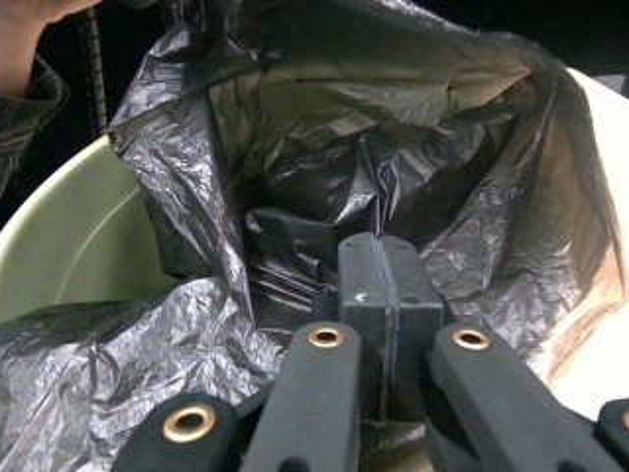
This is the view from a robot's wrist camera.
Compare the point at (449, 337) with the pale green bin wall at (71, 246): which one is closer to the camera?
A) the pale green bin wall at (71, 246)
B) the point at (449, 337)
B)
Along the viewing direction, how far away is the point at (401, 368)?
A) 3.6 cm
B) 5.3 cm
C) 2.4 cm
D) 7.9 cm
D)
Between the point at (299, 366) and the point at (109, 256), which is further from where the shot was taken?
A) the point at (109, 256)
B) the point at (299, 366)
A)
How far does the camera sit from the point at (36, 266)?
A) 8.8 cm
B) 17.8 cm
B)
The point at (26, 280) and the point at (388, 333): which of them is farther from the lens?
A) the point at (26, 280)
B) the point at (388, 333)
A)
